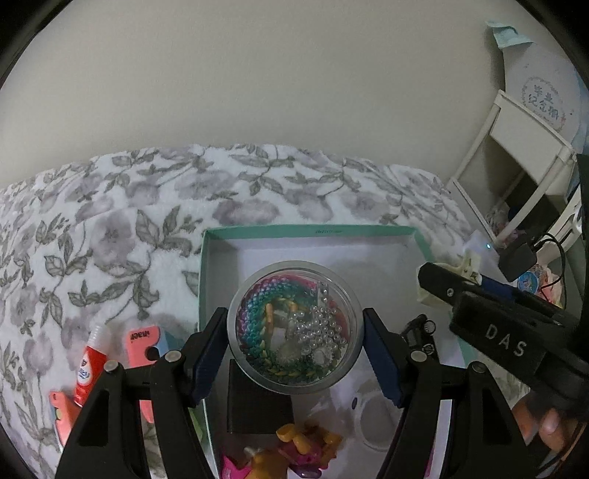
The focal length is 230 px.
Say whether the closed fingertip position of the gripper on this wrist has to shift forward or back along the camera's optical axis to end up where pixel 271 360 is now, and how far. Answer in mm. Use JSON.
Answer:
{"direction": "back", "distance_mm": 33}

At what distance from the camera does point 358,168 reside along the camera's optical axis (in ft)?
1.13

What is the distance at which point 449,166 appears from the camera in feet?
1.38

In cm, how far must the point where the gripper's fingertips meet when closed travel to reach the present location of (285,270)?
3.0

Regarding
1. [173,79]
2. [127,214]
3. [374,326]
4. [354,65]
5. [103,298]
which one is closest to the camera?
[374,326]

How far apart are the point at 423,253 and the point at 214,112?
357 mm

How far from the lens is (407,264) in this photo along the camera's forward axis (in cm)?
24.0

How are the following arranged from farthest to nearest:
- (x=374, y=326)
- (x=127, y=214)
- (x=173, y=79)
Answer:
(x=173, y=79) > (x=127, y=214) > (x=374, y=326)

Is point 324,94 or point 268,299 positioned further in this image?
point 324,94

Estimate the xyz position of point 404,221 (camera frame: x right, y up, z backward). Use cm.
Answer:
(15.3, 4.4, -28.6)

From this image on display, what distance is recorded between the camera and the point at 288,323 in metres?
0.11

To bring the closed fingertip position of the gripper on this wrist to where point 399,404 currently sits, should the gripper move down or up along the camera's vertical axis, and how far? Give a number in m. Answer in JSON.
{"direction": "down", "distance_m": 0.017}

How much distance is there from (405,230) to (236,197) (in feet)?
0.66

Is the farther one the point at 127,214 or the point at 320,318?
the point at 127,214

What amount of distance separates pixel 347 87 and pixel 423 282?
321mm

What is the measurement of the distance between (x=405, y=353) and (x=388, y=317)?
0.13 meters

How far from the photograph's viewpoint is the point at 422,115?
0.32 m

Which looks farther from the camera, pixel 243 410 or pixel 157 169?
pixel 157 169

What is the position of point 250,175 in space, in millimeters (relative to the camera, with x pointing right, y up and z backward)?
(-57, 102, -282)

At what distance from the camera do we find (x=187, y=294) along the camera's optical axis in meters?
0.18

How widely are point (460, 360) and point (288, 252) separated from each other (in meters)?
0.21

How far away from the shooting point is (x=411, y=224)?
0.941ft

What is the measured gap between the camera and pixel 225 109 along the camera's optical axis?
0.29 meters

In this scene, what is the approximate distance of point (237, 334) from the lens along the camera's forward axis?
0.325 ft

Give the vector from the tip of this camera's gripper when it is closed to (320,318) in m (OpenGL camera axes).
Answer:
(0.013, 0.003, 0.023)

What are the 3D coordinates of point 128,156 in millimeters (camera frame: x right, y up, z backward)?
(-270, 159, -272)

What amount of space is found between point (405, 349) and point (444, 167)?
52.8 cm
